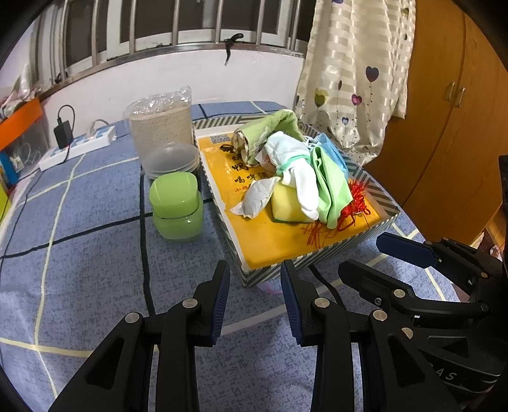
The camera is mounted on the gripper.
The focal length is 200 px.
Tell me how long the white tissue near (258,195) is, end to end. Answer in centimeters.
5.8
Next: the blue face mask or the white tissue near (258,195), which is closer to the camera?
white tissue
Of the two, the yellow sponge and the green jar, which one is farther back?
yellow sponge
